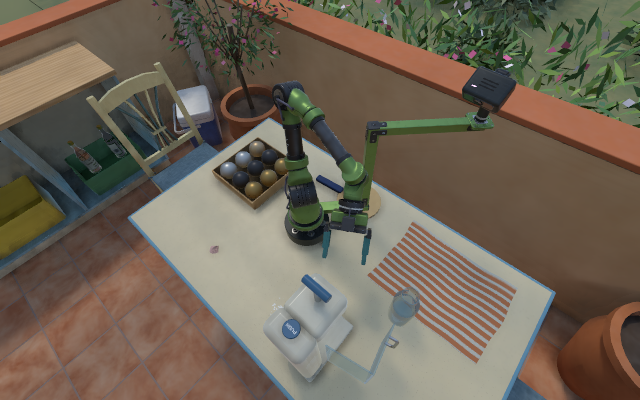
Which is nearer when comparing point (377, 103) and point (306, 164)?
point (306, 164)

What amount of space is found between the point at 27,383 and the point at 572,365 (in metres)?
2.679

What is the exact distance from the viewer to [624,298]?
1.366m

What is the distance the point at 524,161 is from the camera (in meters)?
1.271

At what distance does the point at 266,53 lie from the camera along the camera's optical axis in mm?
2002

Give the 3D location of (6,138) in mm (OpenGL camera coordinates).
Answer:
(-1685, 331, -1634)

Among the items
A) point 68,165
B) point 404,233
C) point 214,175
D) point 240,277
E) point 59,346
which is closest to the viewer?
point 240,277

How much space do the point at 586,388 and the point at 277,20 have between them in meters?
2.341

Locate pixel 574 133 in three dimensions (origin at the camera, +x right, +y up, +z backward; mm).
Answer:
(928, 242, -1109)

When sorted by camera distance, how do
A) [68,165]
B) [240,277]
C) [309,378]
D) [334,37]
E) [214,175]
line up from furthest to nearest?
[68,165] > [334,37] > [214,175] > [240,277] > [309,378]

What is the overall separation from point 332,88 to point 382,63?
413mm

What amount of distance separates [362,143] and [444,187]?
0.564 metres

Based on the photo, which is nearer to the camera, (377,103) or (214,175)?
(214,175)

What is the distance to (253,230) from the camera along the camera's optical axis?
1.185 m

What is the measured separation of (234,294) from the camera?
1.043 metres

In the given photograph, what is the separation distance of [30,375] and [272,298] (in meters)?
1.606

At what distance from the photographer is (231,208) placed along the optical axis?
1.250 metres

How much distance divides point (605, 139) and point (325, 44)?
127.0 centimetres

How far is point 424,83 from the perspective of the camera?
53.33 inches

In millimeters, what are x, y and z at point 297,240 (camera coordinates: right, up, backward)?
(-82, -148, -1114)

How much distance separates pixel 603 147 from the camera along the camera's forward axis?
1.064 metres

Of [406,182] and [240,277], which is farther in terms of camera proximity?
[406,182]

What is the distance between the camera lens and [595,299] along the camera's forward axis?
147.7 cm
